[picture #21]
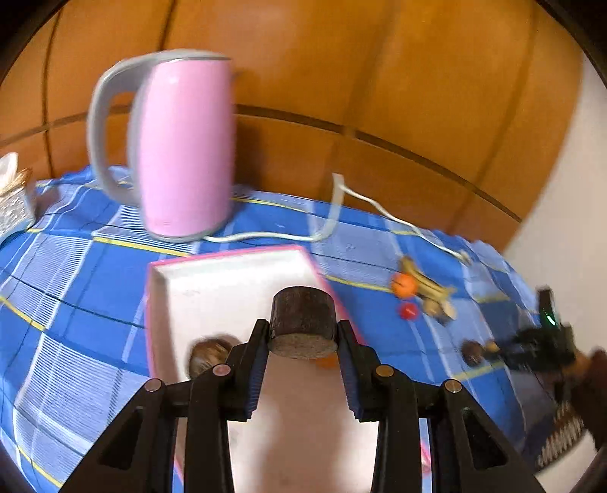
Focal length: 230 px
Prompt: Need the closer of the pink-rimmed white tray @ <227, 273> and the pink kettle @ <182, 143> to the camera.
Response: The pink kettle.

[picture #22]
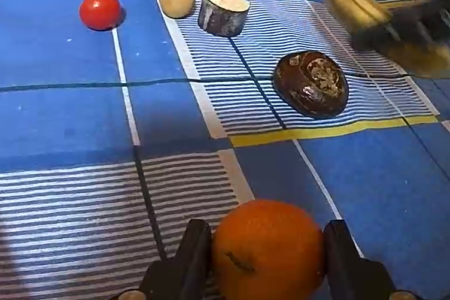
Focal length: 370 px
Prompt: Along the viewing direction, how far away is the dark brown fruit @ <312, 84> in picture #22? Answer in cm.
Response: 19.9 centimeters.

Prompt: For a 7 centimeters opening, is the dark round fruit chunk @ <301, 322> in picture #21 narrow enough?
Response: Yes.

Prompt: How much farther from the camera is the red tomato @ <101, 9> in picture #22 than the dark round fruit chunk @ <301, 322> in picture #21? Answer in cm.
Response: 9.4 centimeters.

